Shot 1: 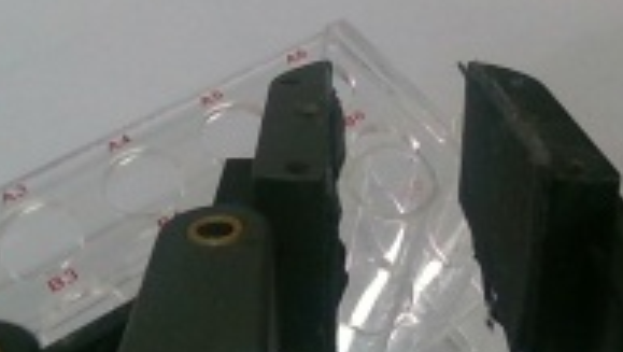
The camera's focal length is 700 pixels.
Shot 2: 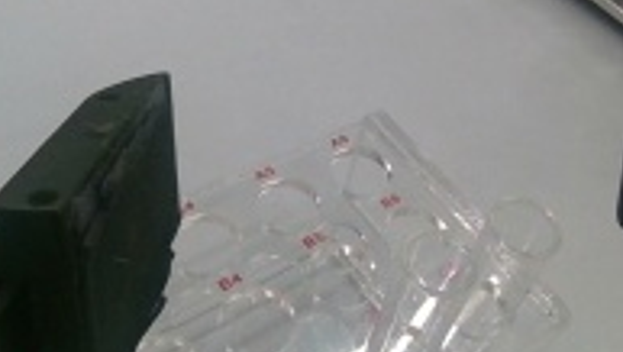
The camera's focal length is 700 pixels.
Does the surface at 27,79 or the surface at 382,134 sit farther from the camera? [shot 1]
Between the surface at 382,134 and the surface at 27,79, the one that lies farther from the camera is the surface at 27,79.
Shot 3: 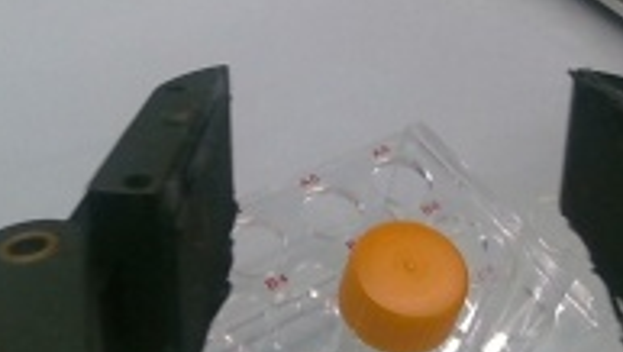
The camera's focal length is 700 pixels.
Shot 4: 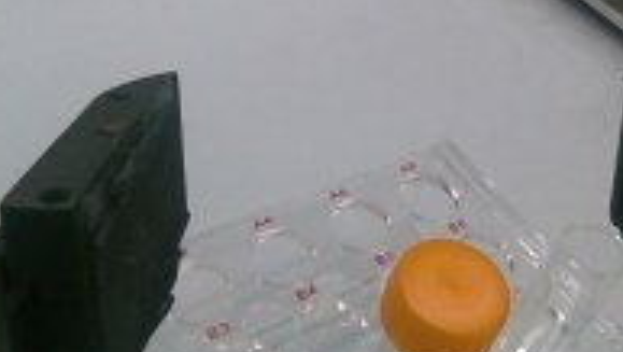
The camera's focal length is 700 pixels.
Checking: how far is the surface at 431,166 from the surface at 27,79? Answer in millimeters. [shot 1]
As the crow flies, the surface at 431,166 to the surface at 27,79 is 167 mm.
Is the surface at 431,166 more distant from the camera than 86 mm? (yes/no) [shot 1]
yes
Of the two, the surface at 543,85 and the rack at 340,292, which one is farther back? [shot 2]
Between the surface at 543,85 and the rack at 340,292, the greater distance from the camera belongs to the surface at 543,85.
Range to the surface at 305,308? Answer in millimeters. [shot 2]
The depth of the surface at 305,308 is 167 mm.
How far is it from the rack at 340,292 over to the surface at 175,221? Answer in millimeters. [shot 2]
The distance separating the rack at 340,292 and the surface at 175,221 is roughly 70 mm.
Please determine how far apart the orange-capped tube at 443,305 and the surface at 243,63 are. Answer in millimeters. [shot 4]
The surface at 243,63 lies at a distance from the orange-capped tube at 443,305 of about 241 mm.
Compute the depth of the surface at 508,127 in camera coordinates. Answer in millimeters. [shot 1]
The estimated depth of the surface at 508,127 from the camera is 89 mm.
